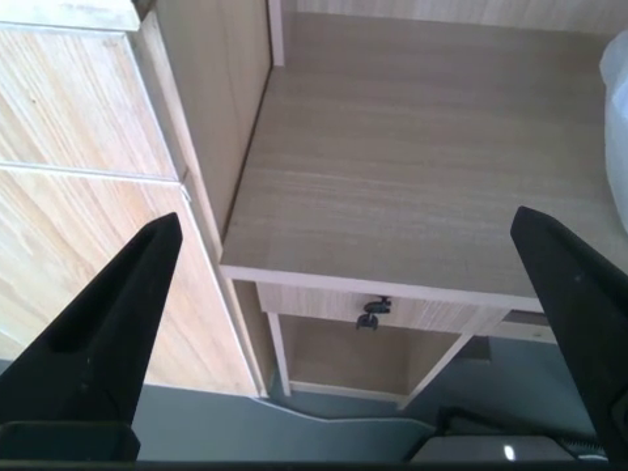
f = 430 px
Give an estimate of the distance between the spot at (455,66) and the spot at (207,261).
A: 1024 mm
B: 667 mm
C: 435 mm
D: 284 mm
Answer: C
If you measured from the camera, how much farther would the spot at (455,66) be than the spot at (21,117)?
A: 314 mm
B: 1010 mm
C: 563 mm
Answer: A
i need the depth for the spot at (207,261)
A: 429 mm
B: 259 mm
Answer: A
